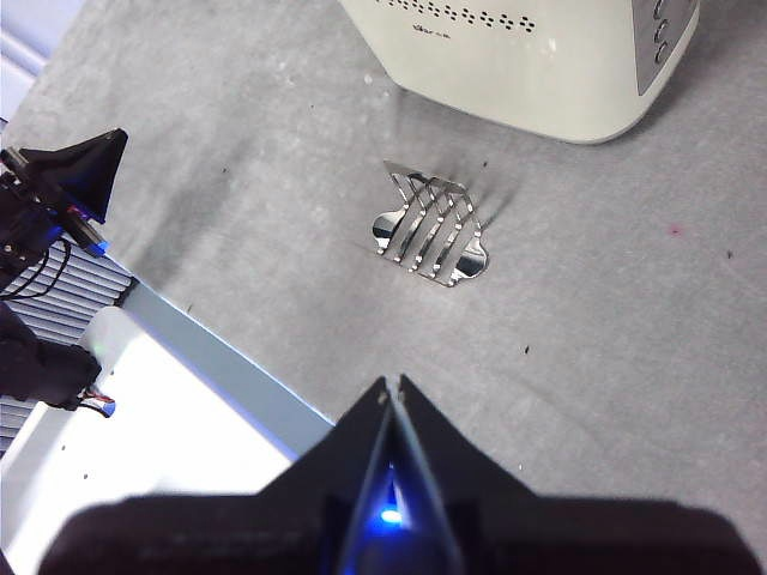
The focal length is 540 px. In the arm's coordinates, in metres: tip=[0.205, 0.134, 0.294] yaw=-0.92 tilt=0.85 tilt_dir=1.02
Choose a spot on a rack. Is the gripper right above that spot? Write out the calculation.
Rack: at (430, 229)
Where the gripper would land: (550, 486)
Error right in the picture: about -0.078 m
Error up in the picture: about 0.211 m
Picture right, in the arm's axes = (cos(yaw), sin(yaw)) = (cos(-0.92), sin(-0.92)) = (0.606, -0.796)
Picture up, in the arm's axes = (-sin(yaw), cos(yaw)) = (0.796, 0.606)
Move = error right * picture right + error up * picture up = -0.078 * (0.606, -0.796) + 0.211 * (0.796, 0.606) = (0.121, 0.190) m
Goal = tip + move = (0.205, 0.134) + (0.121, 0.190) = (0.326, 0.324) m
Distance to move = sqrt(0.121^2 + 0.190^2) = 0.225 m
Lined up (within 0.02 m)? 0.225 >= 0.02, so no
